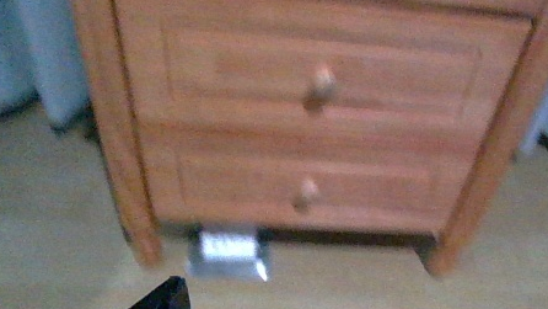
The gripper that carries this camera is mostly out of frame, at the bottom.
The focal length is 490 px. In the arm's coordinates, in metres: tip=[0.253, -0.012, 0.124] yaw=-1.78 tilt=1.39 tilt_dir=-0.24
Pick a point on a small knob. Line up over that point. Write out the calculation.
Small knob: pixel (322, 81)
Going straight down, the gripper lands: below the image
Error right in the image ≈ 0.003 m
Error up in the image ≈ 0.367 m
Image right, in the arm's axes = (cos(yaw), sin(yaw)) = (cos(-1.78), sin(-1.78)) = (-0.208, -0.978)
Image up, in the arm's axes = (-sin(yaw), cos(yaw)) = (0.978, -0.208)
Move = error right × image right + error up × image up = 0.003 × (-0.208, -0.978) + 0.367 × (0.978, -0.208) = (0.358, -0.079) m
Target = tip + move = (0.253, -0.012) + (0.358, -0.079) = (0.611, -0.091) m
Distance to move = √(0.358² + (-0.079)²) = 0.367 m
Lined up before moving (within 0.02 m)? 0.367 ≥ 0.02, so no
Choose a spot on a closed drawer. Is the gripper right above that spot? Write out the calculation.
Closed drawer: pixel (215, 58)
Going straight down, the gripper lands: below the image
Error right in the image ≈ -0.098 m
Error up in the image ≈ 0.361 m
Image right, in the arm's axes = (cos(yaw), sin(yaw)) = (cos(-1.78), sin(-1.78)) = (-0.208, -0.978)
Image up, in the arm's axes = (-sin(yaw), cos(yaw)) = (0.978, -0.208)
Move = error right × image right + error up × image up = -0.098 × (-0.208, -0.978) + 0.361 × (0.978, -0.208) = (0.373, 0.021) m
Target = tip + move = (0.253, -0.012) + (0.373, 0.021) = (0.626, 0.009) m
Distance to move = √(0.373² + 0.021²) = 0.374 m
Lined up (within 0.02 m)? 0.374 ≥ 0.02, so no
